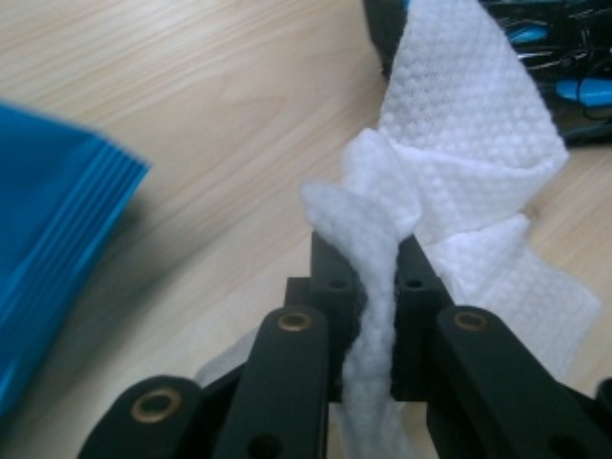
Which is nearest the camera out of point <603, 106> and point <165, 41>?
point <603, 106>
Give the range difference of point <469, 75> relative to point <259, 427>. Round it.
5 cm
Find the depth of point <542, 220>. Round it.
13 cm
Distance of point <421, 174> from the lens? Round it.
10 cm
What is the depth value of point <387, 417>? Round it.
8 cm
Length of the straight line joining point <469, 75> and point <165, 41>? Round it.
12 cm
